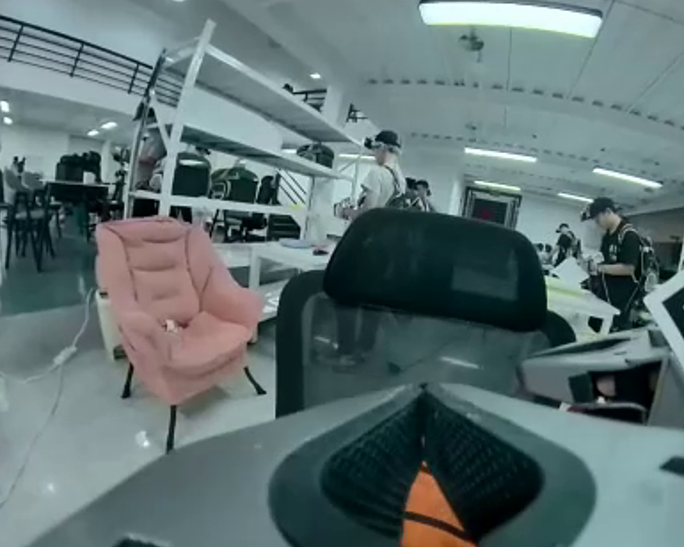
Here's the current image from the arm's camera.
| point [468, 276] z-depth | 38.9 cm |
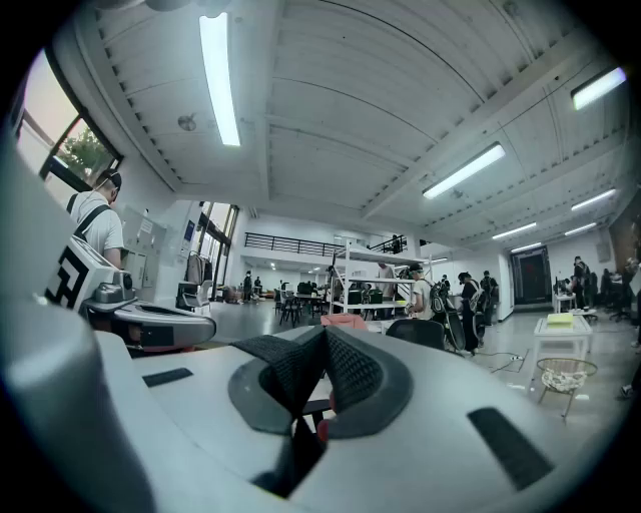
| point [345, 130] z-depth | 139.6 cm |
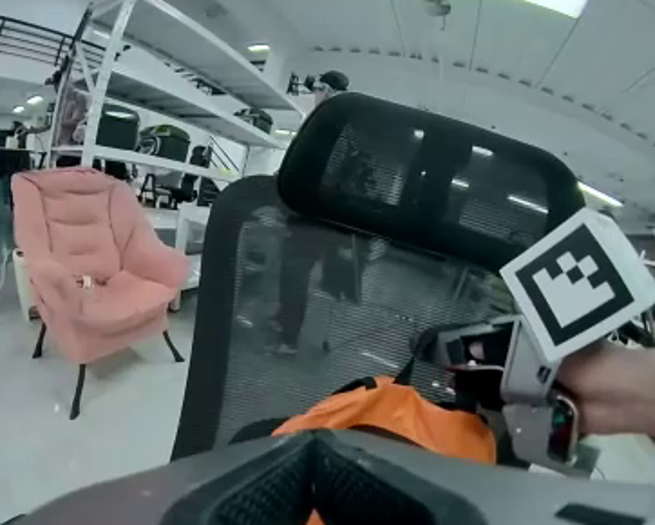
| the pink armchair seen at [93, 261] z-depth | 104.0 cm |
